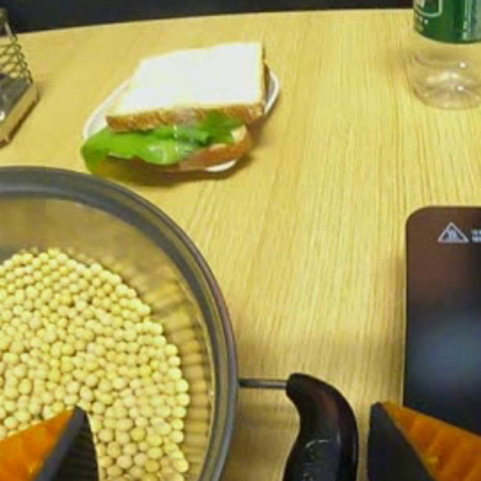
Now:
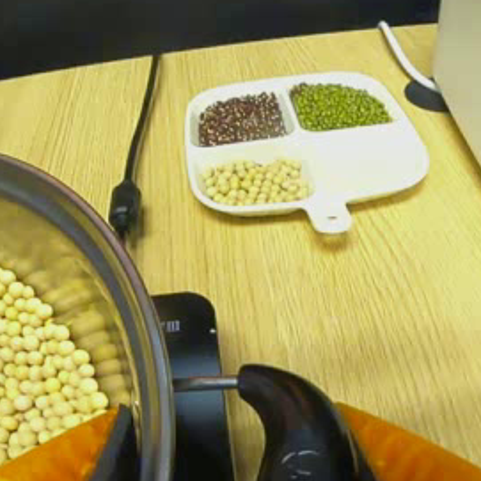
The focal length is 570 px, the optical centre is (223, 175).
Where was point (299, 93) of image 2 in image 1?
out of view
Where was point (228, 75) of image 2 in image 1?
out of view
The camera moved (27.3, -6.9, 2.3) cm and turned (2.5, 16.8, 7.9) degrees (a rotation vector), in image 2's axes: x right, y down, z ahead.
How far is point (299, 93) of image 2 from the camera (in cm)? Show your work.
Match in image 1: out of view, so can't triangulate
Depth ≈ 41.7 cm
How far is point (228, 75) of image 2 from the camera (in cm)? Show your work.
Match in image 1: out of view, so can't triangulate
Depth ≈ 48.1 cm
